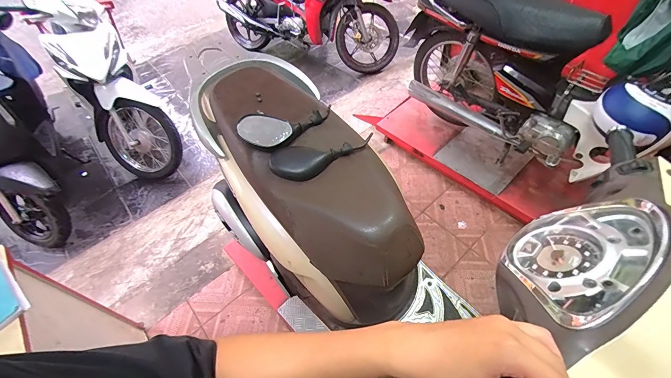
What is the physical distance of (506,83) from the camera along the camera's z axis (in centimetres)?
145.3

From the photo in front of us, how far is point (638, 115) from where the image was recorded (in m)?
1.059

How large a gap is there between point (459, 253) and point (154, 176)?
1.969 metres

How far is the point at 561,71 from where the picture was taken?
1336 millimetres

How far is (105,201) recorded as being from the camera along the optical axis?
85.80 inches

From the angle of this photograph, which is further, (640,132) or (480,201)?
(480,201)

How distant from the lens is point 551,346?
11.07 inches

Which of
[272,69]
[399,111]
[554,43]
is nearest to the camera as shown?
[272,69]

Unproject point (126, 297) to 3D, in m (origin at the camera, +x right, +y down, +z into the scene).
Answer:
(-1.017, 0.528, 1.588)

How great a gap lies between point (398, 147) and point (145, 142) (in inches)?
62.35

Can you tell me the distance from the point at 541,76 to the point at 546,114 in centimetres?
16.2

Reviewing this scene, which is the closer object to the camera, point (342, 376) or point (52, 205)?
point (342, 376)

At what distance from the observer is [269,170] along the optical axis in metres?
0.806

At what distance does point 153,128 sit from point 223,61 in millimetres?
1723

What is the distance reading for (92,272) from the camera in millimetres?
1721

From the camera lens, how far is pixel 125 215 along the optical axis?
80.31 inches

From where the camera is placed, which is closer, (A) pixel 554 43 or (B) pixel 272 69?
(B) pixel 272 69

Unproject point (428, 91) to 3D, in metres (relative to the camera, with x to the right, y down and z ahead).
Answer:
(0.514, -0.538, 1.798)

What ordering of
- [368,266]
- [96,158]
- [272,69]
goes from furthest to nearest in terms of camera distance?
[96,158]
[272,69]
[368,266]

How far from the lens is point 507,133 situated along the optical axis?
1570 mm

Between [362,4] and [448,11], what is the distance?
1.210 meters

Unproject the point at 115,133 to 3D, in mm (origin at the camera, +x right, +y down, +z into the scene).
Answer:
(-1436, -359, 2131)

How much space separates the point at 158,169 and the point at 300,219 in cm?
183.5
